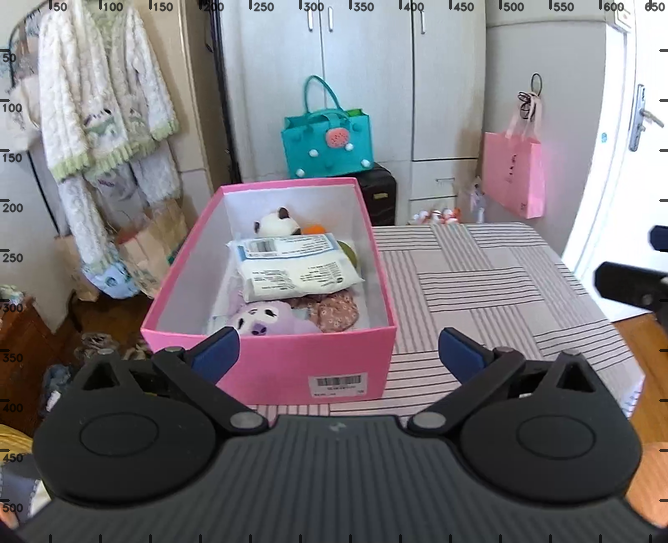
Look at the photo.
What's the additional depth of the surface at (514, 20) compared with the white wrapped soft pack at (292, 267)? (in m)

0.418

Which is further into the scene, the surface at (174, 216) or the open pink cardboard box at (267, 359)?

surface at (174, 216)

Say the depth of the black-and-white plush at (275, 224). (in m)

0.419

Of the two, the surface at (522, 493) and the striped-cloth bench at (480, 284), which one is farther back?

striped-cloth bench at (480, 284)

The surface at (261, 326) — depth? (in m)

0.294

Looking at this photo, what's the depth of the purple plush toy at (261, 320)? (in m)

0.297

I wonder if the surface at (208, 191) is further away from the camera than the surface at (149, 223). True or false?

true

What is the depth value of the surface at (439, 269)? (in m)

0.439

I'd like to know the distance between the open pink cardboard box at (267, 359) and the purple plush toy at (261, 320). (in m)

0.078

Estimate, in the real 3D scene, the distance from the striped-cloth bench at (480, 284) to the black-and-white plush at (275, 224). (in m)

0.298

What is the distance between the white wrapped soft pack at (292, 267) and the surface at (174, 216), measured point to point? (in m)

1.001

